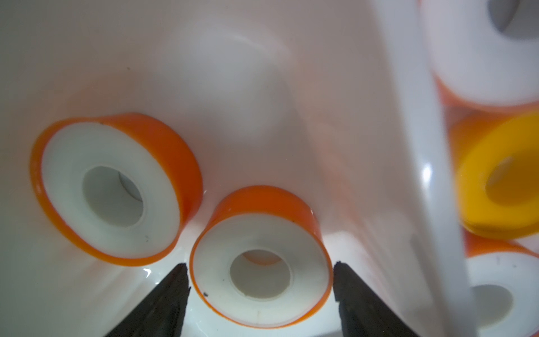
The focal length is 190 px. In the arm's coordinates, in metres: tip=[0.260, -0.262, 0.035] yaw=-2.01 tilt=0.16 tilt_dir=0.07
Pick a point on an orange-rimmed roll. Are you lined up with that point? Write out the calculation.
Orange-rimmed roll: pixel (116, 178)
Spot straight below the gripper: (266, 273)
Offset right in the image ~ -0.083 m
Offset up in the image ~ 0.041 m
Image right, in the arm's axes = (cos(yaw), sin(yaw)) = (cos(-2.01), sin(-2.01)) = (-0.425, -0.905)
Image up, in the arm's axes = (-sin(yaw), cos(yaw)) = (0.905, -0.425)
Move = offset right * image right + offset up * image up = -0.083 * (-0.425, -0.905) + 0.041 * (0.905, -0.425) = (0.072, 0.058) m
New position = tip + move = (0.260, -0.262) + (0.072, 0.058) = (0.332, -0.204) m
Distance to move = sqrt(0.072**2 + 0.058**2) = 0.092 m
Lined up (within 0.02 m)? 0.092 >= 0.02, so no
